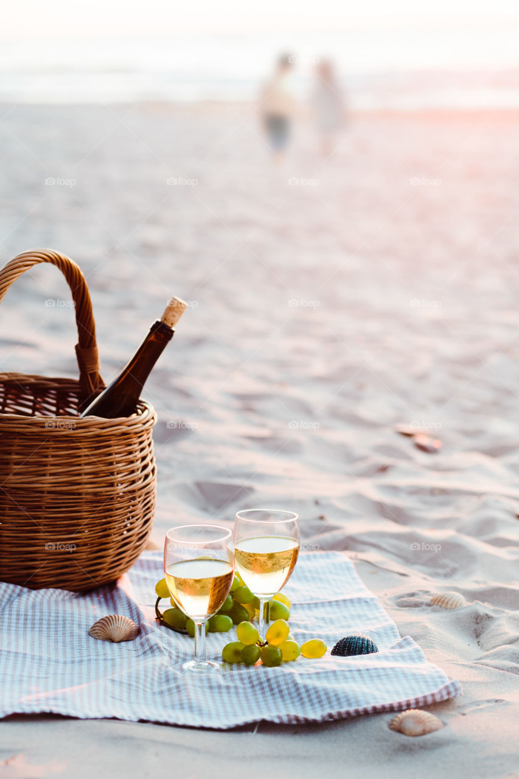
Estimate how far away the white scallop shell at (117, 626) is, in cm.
187.2
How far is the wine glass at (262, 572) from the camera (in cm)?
178.0
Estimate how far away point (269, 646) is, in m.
1.816
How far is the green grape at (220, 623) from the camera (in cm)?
189.0
